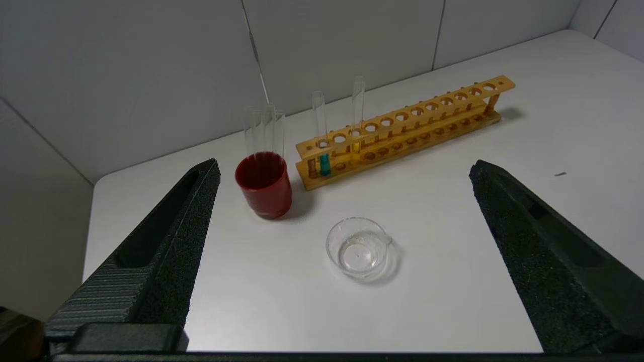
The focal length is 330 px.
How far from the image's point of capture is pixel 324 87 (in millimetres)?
703

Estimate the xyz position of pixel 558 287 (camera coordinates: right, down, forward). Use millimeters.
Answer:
(58, 26, 77)

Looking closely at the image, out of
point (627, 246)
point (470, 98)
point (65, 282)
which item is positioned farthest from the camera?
point (65, 282)

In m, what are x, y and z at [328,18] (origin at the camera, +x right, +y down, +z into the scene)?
(0.018, -0.294, 0.594)

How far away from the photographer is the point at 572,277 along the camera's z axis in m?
0.073

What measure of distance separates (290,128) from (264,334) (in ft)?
1.297

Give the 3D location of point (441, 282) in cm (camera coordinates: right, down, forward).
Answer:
(17.0, 14.3, 44.6)

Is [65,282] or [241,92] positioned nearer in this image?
[241,92]

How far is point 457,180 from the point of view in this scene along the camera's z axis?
547 millimetres

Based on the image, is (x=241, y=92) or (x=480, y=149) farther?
(x=241, y=92)

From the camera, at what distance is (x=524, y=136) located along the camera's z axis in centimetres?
59.0

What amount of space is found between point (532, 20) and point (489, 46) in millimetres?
110

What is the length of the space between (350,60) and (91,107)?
0.496m

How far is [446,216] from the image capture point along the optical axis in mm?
508

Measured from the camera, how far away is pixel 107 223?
0.574m

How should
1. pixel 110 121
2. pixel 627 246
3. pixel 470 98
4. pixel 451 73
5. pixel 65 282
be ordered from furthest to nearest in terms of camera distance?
pixel 65 282, pixel 451 73, pixel 110 121, pixel 470 98, pixel 627 246

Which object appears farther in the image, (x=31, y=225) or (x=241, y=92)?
(x=31, y=225)

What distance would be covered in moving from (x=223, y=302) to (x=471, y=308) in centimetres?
33.8

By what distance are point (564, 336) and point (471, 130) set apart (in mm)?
595

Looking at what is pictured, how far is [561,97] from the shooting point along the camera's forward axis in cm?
64.1

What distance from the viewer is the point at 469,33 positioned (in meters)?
0.726

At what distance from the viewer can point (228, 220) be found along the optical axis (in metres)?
0.549

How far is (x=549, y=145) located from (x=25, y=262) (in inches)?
46.61
